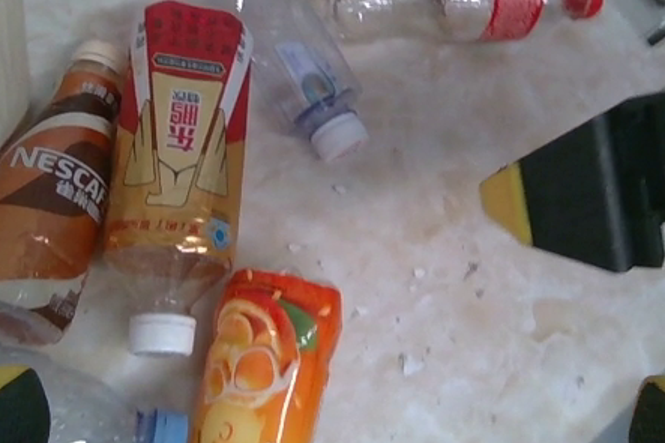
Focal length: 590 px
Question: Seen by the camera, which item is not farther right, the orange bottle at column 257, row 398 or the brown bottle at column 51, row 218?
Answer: the brown bottle

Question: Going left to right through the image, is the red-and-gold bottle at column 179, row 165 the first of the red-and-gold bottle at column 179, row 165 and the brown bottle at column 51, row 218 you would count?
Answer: no

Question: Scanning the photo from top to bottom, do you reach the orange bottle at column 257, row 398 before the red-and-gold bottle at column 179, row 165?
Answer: no

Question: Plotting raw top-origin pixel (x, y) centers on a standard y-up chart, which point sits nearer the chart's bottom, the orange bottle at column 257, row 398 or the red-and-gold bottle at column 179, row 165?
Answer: the red-and-gold bottle

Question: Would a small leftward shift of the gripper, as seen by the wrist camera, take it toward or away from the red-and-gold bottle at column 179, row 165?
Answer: toward

